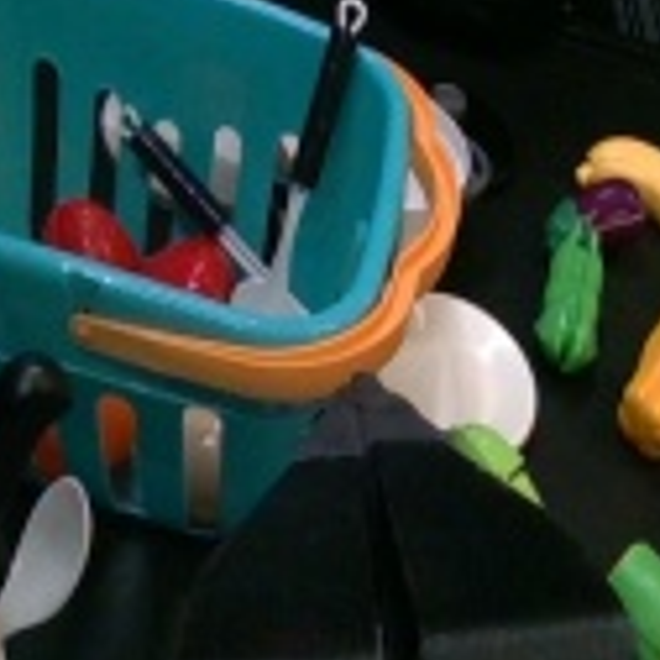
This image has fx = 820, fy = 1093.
At what distance from the camera does the surface at column 432, row 348 appear? Tell me briefly.
=> Around 0.443 m.
Which is closer to the camera if you compare the teal basket at column 60, row 175 and the surface at column 55, row 526? Tell me briefly.
=> Going with the surface at column 55, row 526.
Which one's nearer, the surface at column 442, row 34 or the surface at column 636, row 437? Tell me briefly.
=> I'd say the surface at column 636, row 437.
